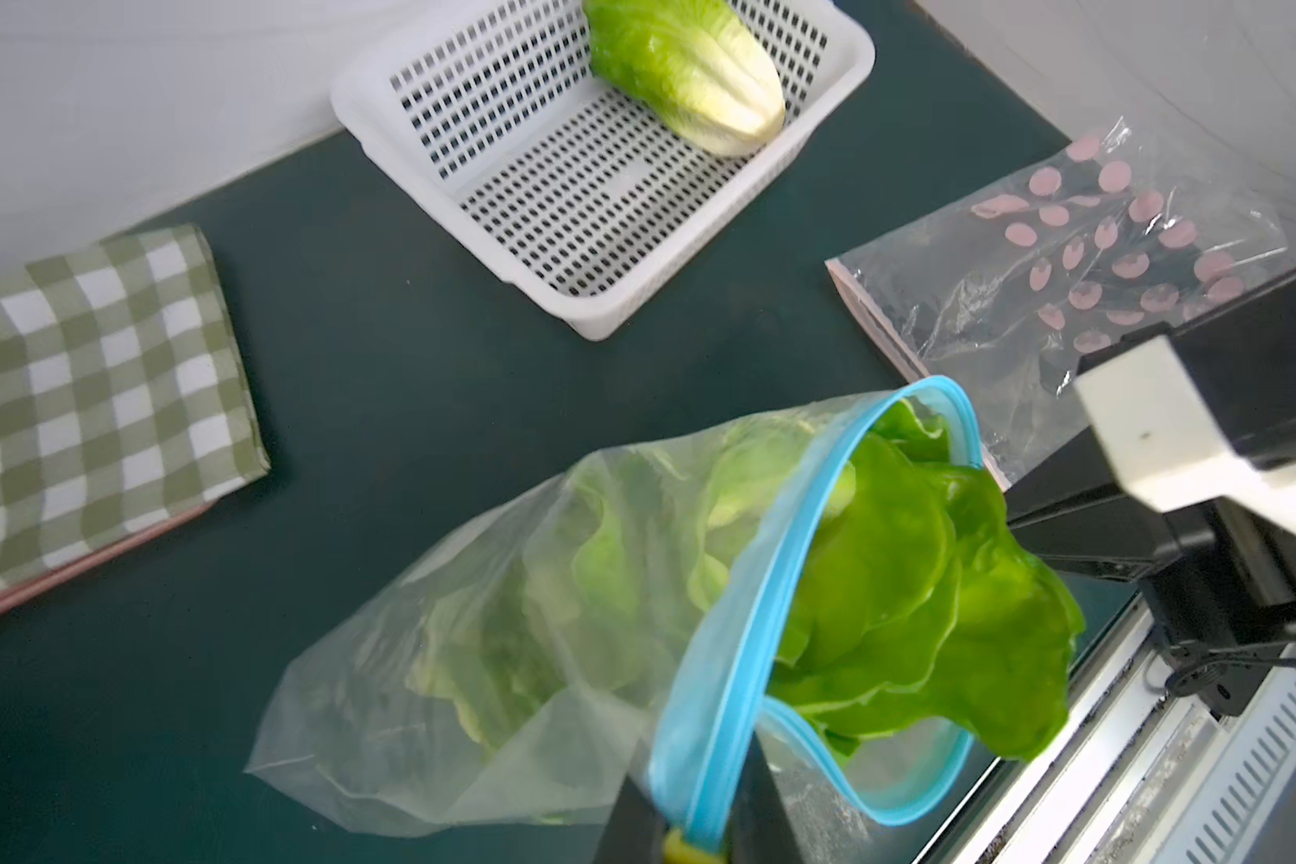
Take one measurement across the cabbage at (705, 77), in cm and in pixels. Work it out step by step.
Actual size ≈ 15.2 cm
Edges: (601, 77), (778, 77)
Apparent size = 778 - 601 = 177 px
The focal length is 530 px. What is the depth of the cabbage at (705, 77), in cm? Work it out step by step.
Distance from the camera = focal length * actual size / apparent size = 530 * 15.2 / 177 = 45.5 cm
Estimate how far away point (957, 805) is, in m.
0.354
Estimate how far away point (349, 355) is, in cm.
41.5
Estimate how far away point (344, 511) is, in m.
0.378
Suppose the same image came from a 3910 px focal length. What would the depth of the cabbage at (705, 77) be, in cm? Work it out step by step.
Distance from the camera = focal length * actual size / apparent size = 3910 * 15.2 / 177 = 335.8 cm
